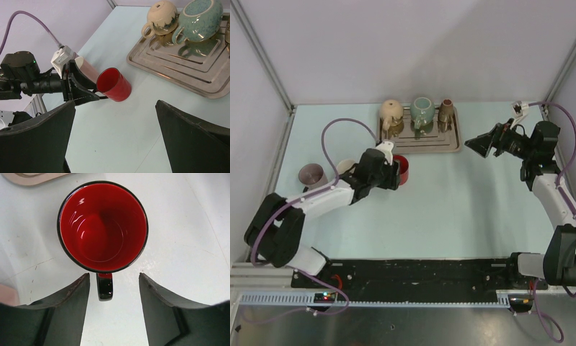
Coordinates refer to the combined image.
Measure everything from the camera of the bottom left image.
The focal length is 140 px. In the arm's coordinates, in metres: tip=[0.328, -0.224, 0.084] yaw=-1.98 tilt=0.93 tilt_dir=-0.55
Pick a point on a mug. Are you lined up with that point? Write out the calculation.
Mug: at (104, 227)
Spot straight below the gripper: (114, 277)
Error right in the picture ≈ -0.006 m
Error up in the picture ≈ 0.066 m
Picture right, in the arm's axes = (cos(yaw), sin(yaw)) = (cos(-1.98), sin(-1.98)) = (-0.398, -0.917)
Picture up, in the arm's axes = (-sin(yaw), cos(yaw)) = (0.917, -0.398)
Move = error right × picture right + error up × picture up = -0.006 × (-0.398, -0.917) + 0.066 × (0.917, -0.398) = (0.063, -0.021) m
Target = tip + move = (0.328, -0.224) + (0.063, -0.021) = (0.391, -0.245) m
Distance to move = √(0.063² + (-0.021)²) = 0.066 m
Lined up (within 0.02 m)? 0.066 ≥ 0.02, so no
